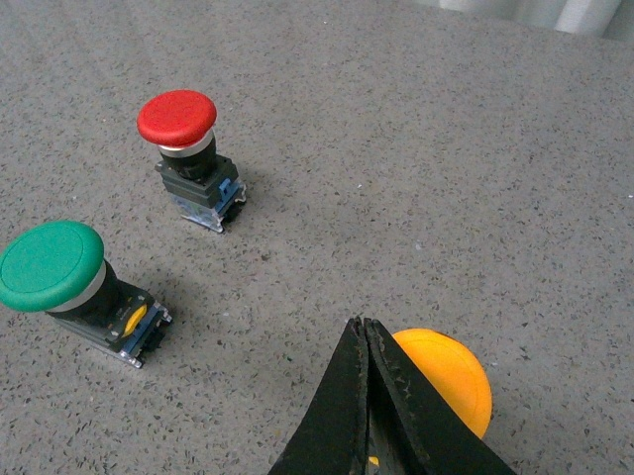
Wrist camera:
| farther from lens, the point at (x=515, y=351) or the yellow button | the point at (x=515, y=351) |
